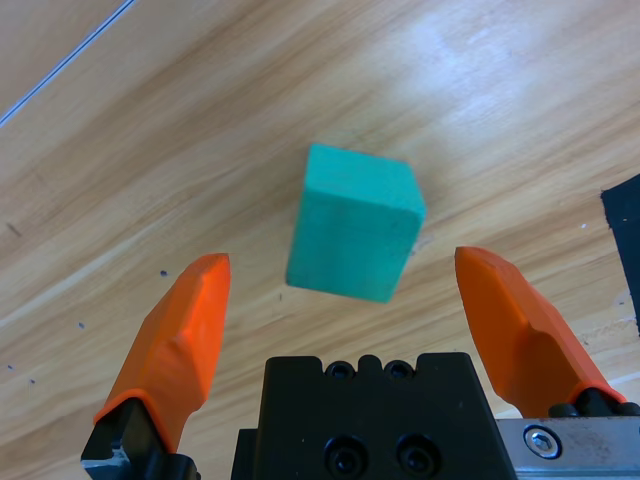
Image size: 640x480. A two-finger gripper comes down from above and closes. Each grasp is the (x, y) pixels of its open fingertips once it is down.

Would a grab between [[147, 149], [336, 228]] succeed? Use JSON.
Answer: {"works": false, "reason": "finger_hits_object"}

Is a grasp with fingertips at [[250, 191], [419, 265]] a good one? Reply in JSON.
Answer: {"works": true}

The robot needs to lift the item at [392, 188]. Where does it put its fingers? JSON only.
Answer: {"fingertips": [[276, 270], [460, 155]]}

